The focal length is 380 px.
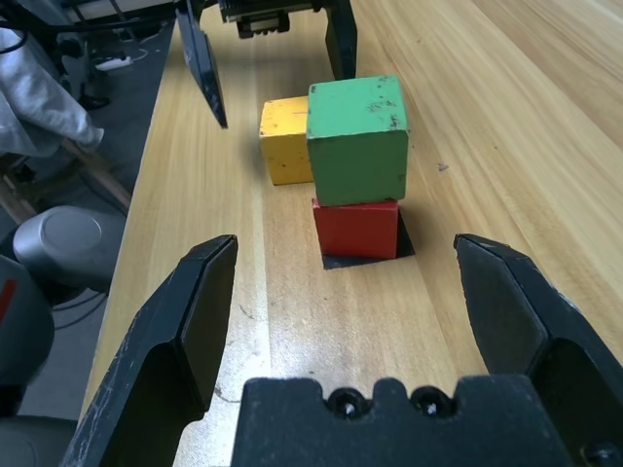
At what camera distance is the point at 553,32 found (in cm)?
32.4

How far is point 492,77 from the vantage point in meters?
0.295

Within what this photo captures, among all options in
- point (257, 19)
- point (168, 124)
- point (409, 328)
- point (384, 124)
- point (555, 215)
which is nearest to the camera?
point (384, 124)

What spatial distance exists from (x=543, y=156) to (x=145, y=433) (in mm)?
255

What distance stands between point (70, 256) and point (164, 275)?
26.8cm

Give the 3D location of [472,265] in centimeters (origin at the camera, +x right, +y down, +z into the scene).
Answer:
(4.8, 0.9, 11.2)

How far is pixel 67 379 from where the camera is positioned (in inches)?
41.81

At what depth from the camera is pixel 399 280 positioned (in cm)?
19.5

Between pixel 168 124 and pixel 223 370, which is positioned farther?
pixel 168 124

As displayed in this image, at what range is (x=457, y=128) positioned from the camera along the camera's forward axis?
262mm

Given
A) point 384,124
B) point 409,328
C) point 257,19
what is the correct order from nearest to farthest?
point 384,124 < point 409,328 < point 257,19

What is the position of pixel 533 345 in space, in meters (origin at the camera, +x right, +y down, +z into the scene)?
(0.048, 0.024, 0.080)

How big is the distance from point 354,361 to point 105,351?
0.415 feet

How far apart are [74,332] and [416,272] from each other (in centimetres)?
126.5

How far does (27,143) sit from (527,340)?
4.467 feet

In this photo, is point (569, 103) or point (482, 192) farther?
point (569, 103)

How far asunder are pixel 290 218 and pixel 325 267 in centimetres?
4.2

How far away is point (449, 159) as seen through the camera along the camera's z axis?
245mm

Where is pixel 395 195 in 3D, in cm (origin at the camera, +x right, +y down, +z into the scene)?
(4.1, -1.7, 17.5)

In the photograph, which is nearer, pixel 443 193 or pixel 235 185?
pixel 443 193

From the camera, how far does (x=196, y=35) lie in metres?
0.214

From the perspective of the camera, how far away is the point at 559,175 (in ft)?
0.733

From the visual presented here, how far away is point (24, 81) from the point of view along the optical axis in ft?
3.333
